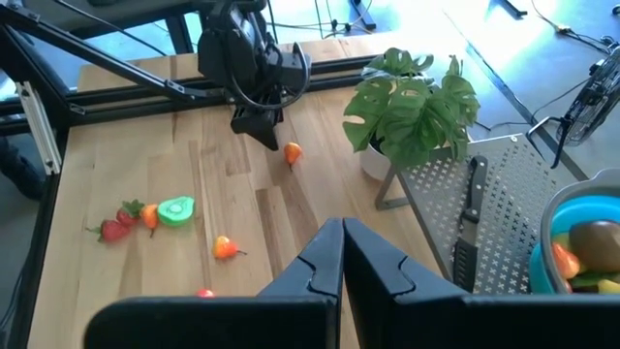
what depth is the spot at 284,127 at
Measure in cm. A rough figure will do. Tell me briefly. Approximately 62 cm.
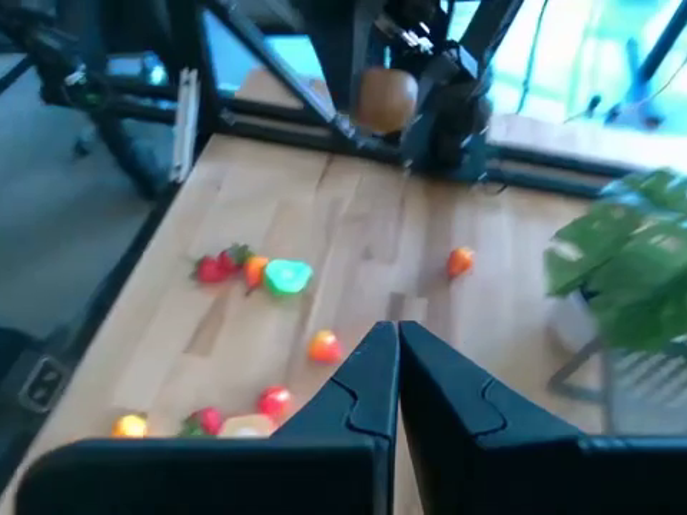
what depth is the spot at 534,296 at
Measure in cm. A rough figure will do. Tell me briefly. Approximately 57 cm.
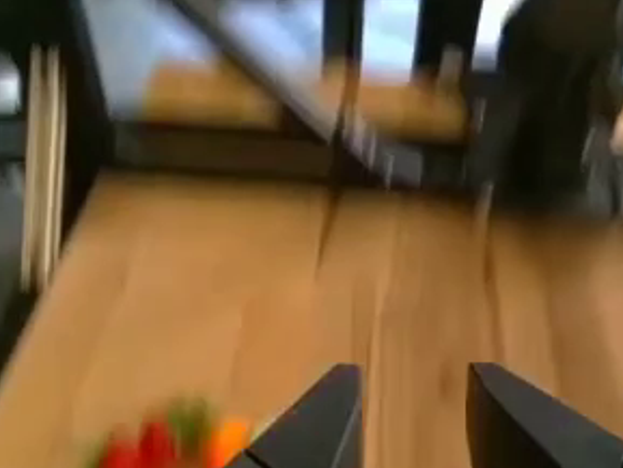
what depth is the spot at 261,303 at
Measure in cm. A rough figure will do. Tell me briefly. Approximately 48 cm.
